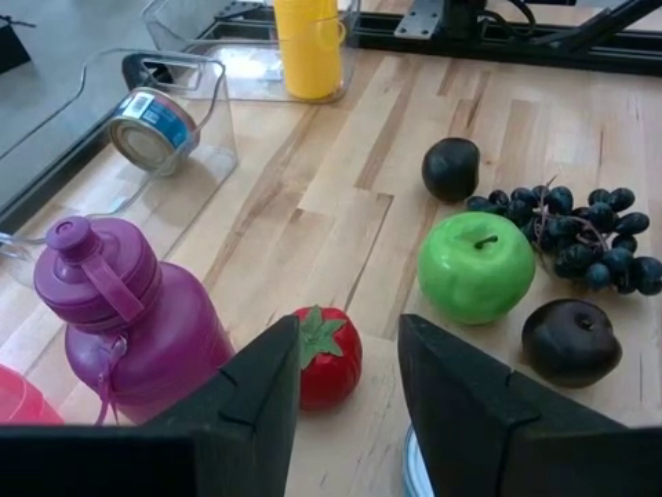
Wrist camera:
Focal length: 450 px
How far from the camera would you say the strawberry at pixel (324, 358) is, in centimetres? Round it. Roughly 27 centimetres from the viewpoint.
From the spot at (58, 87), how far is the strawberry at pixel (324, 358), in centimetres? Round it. Around 279 centimetres, point to point.
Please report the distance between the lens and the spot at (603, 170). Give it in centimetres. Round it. Maybe 45 centimetres.
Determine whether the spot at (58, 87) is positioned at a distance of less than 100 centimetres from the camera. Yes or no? No.
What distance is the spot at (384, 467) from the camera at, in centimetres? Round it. The spot at (384, 467) sits about 29 centimetres away.
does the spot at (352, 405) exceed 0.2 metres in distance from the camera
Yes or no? Yes.
